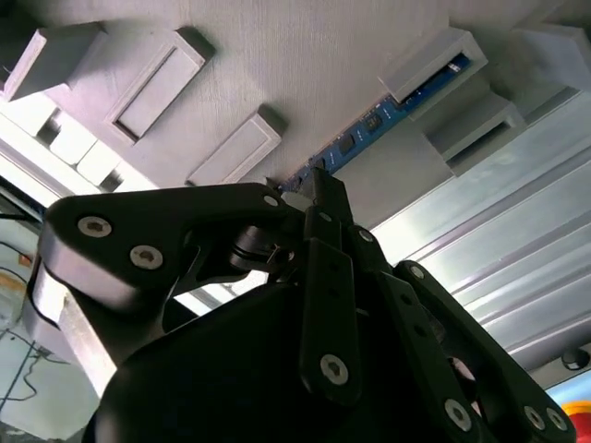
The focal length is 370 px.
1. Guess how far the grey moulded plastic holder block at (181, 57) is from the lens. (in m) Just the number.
0.156
